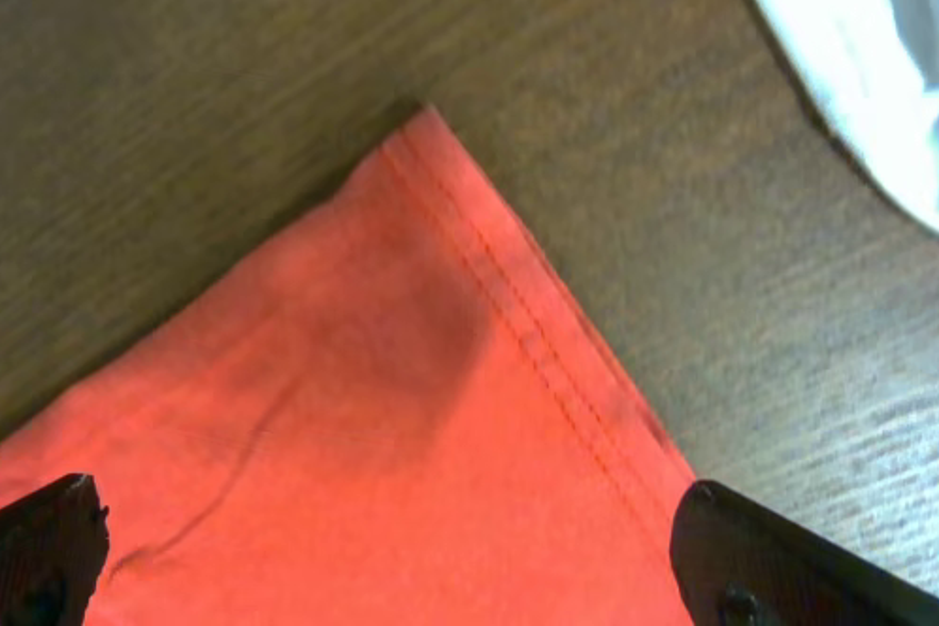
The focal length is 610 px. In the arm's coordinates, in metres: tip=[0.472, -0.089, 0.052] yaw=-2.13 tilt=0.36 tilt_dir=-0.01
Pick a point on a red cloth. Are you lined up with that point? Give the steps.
Red cloth: at (376, 449)
Going straight down, the gripper lands at: (435, 397)
Error right in the image ~ -0.015 m
Error up in the image ~ -0.015 m
Image right, in the arm's axes = (cos(yaw), sin(yaw)) = (cos(-2.13), sin(-2.13)) = (-0.531, -0.848)
Image up, in the arm's axes = (-sin(yaw), cos(yaw)) = (0.848, -0.531)
Move = error right * image right + error up * image up = -0.015 * (-0.531, -0.848) + (-0.015) * (0.848, -0.531) = (-0.005, 0.021) m
New position = tip + move = (0.472, -0.089) + (-0.005, 0.021) = (0.467, -0.068) m
Distance to move = sqrt((-0.005)**2 + 0.021**2) = 0.022 m
Lined up (within 0.02 m)? 0.022 >= 0.02, so no
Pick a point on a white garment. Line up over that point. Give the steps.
White garment: at (881, 12)
Going straight down, the gripper lands at: (435, 397)
Error right in the image ~ 0.089 m
Error up in the image ~ 0.086 m
Image right, in the arm's axes = (cos(yaw), sin(yaw)) = (cos(-2.13), sin(-2.13)) = (-0.531, -0.848)
Image up, in the arm's axes = (-sin(yaw), cos(yaw)) = (0.848, -0.531)
Move = error right * image right + error up * image up = 0.089 * (-0.531, -0.848) + 0.086 * (0.848, -0.531) = (0.026, -0.121) m
New position = tip + move = (0.472, -0.089) + (0.026, -0.121) = (0.498, -0.210) m
Distance to move = sqrt(0.026**2 + (-0.121)**2) = 0.124 m
Lined up already (within 0.02 m)? 0.124 >= 0.02, so no
